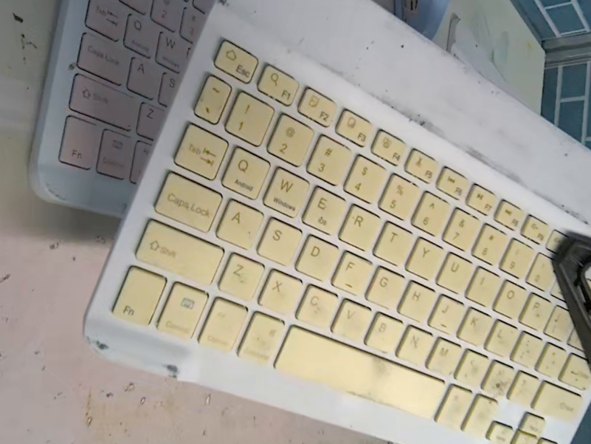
does the spot at pixel x=255, y=153 sit further than 3 in away from the lens
Write 1 for yes and 0 for no.
Answer:
1
Tell me the distance between the spot at pixel x=255, y=153 and the spot at pixel x=226, y=341. (Unit: inches)
Answer:
2.5 in.
What depth does the camera see the spot at pixel x=226, y=341 at, in inches?
Answer:
7.2 in.
Please tell me whether the spot at pixel x=476, y=434 or the spot at pixel x=350, y=284 is farther from the camera.
Answer:
The spot at pixel x=476, y=434.
Let me know the depth of the spot at pixel x=37, y=179. (Unit: inches)
Answer:
7.9 in.
What is the depth value of the spot at pixel x=580, y=224, in inches?
Answer:
9.0 in.
If you stretched a string from the spot at pixel x=350, y=284 straight to the spot at pixel x=37, y=179, how long would it be, in inches?
Answer:
5.2 in.
Camera distance of the spot at pixel x=421, y=411, in inches?
Answer:
8.9 in.
